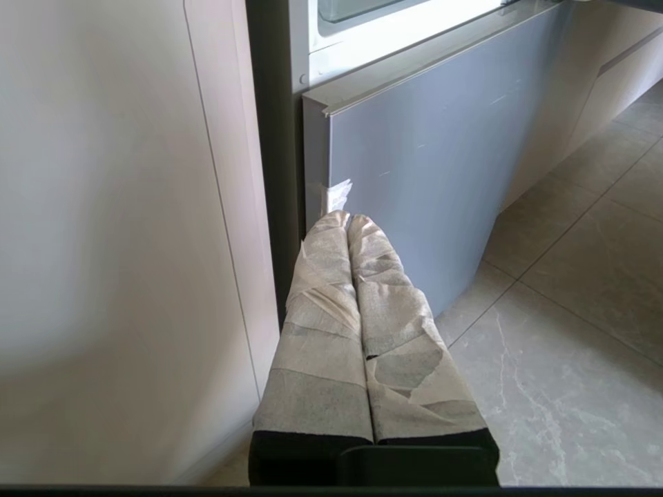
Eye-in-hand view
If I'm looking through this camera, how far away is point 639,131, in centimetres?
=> 201.0 cm.
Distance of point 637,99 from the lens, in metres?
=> 2.209 m.
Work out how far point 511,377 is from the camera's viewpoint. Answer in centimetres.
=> 115.9 cm.
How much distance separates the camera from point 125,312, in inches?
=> 20.9 in.
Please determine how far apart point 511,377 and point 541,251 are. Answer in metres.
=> 0.494 m.
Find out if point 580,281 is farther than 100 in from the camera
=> No.
